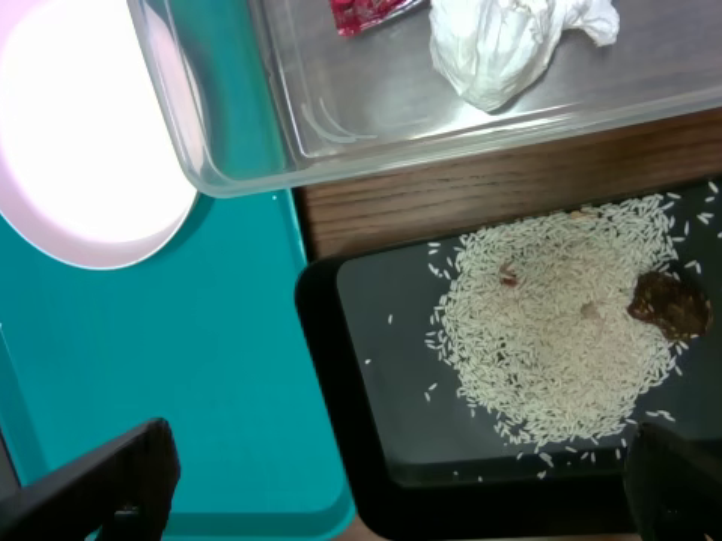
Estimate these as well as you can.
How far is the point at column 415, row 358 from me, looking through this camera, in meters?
Approximately 0.312 m.
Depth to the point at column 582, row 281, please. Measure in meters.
About 0.266 m.
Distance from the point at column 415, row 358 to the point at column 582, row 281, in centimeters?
Close to 11.2 cm.
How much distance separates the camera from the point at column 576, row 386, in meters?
Roughly 0.280 m from the viewpoint.
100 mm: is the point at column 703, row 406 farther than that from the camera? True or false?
True.
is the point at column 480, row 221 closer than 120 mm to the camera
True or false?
False.
